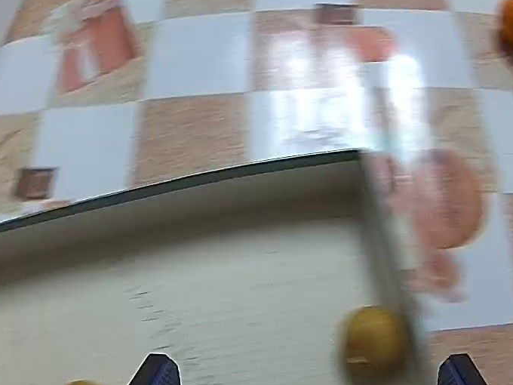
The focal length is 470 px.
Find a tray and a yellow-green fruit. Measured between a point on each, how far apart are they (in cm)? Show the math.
Tray: at (238, 273), depth ≈ 20.3 cm
Yellow-green fruit: at (377, 338), depth ≈ 17.2 cm
Offset across the image ≈ 6.1 cm
Depth offset = 20.3 - 17.2 = 3.1 cm
Straight-line distance = √(offset across the image² + depth offset²) = √(6.1² + 3.1²) = 6.8 cm
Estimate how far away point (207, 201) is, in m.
0.200
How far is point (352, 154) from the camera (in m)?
0.191
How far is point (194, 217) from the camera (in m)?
0.209
